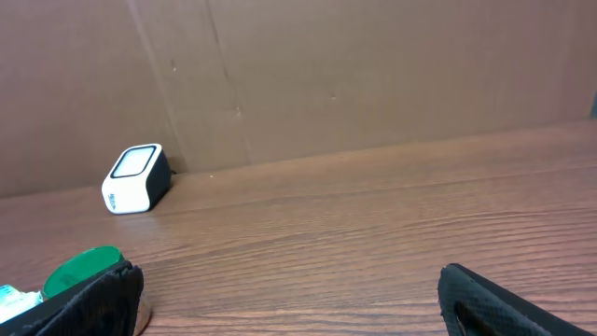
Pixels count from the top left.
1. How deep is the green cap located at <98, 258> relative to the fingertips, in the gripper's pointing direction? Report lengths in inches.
6.2 inches more.
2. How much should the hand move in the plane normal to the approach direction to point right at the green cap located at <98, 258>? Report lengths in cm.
The gripper should go 19.5 centimetres left and 13.2 centimetres down.
